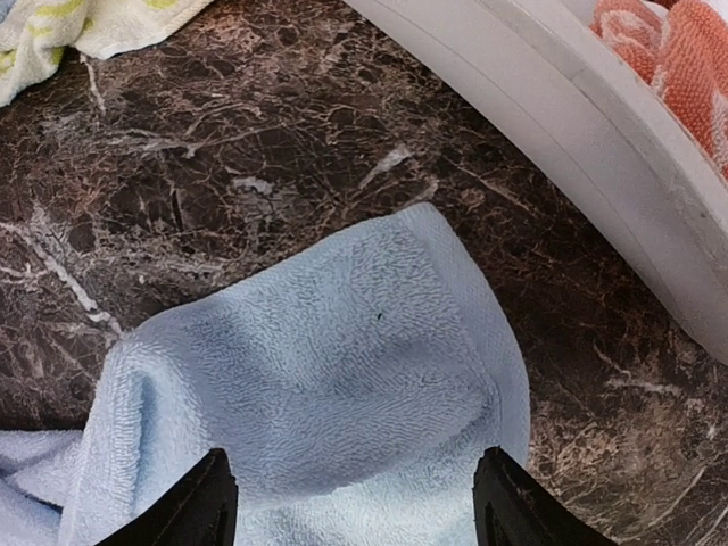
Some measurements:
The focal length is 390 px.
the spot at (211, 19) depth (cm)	14.1
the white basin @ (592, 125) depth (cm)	7.0
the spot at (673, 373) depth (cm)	12.8
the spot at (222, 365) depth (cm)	11.7
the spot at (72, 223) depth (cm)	13.9
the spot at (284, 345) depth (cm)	12.1
